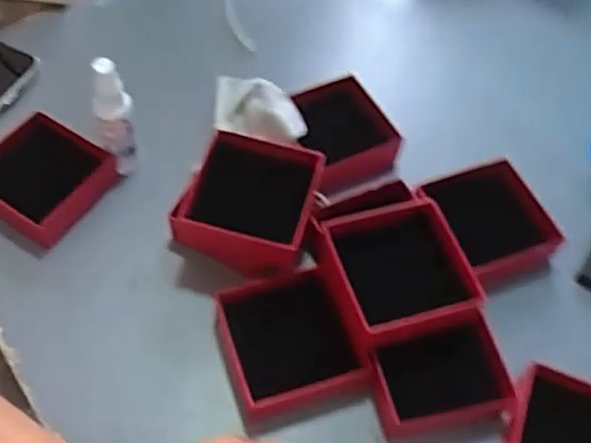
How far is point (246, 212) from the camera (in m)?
0.49
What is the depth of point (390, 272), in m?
0.45
